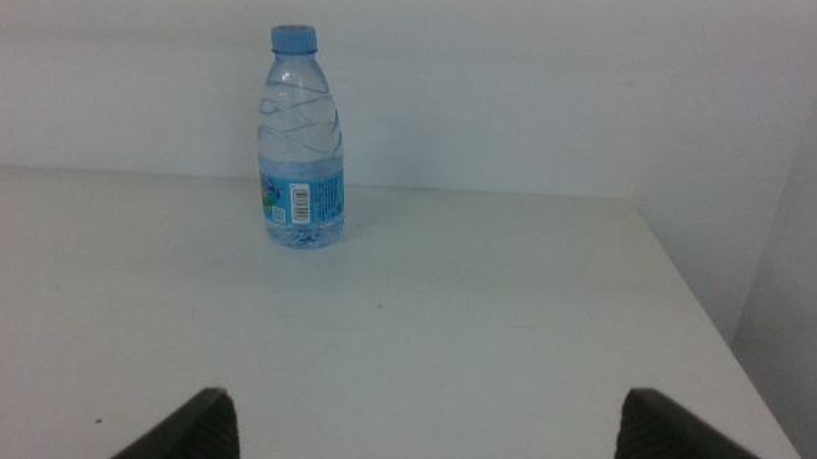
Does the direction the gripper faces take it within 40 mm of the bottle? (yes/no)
No.
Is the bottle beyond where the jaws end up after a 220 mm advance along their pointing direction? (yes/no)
Yes.
